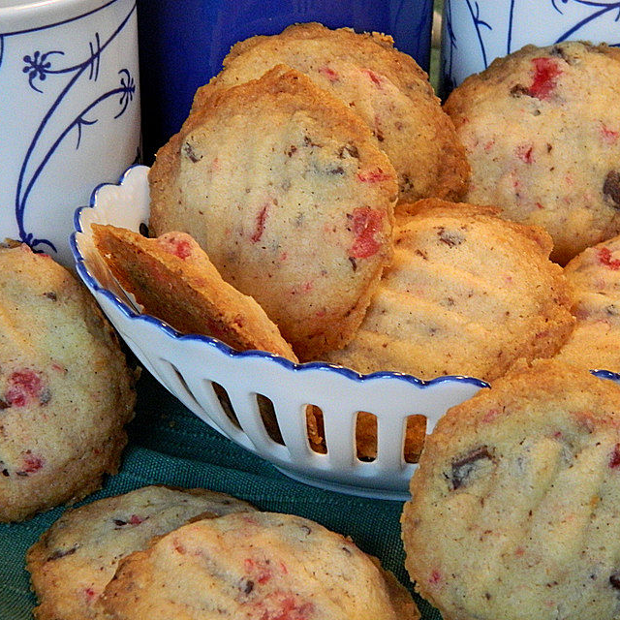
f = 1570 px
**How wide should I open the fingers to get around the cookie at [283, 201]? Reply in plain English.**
Width-wise, the cookie at [283, 201] comes in at 6.8 cm.

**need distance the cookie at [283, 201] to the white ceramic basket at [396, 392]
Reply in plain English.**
Going straight from the cookie at [283, 201] to the white ceramic basket at [396, 392] covers 6.0 cm.

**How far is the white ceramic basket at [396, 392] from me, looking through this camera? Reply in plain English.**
In this image, the depth of the white ceramic basket at [396, 392] is roughly 36.8 cm.

